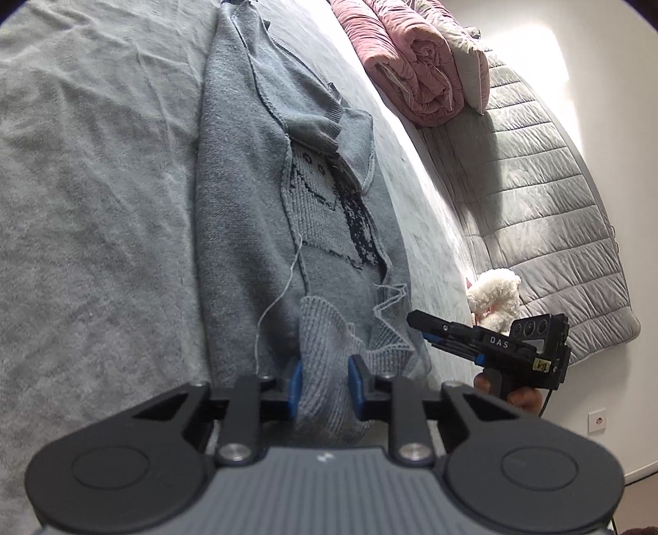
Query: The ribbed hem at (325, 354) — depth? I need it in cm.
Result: 16.2 centimetres
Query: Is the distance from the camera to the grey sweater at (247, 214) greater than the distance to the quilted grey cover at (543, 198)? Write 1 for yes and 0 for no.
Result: 0
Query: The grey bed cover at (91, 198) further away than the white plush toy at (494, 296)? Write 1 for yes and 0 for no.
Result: 0
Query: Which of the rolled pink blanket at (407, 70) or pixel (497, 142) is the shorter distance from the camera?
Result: the rolled pink blanket at (407, 70)
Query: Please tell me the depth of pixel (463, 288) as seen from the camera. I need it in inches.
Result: 30.1 inches
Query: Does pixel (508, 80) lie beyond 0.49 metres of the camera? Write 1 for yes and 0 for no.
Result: 1
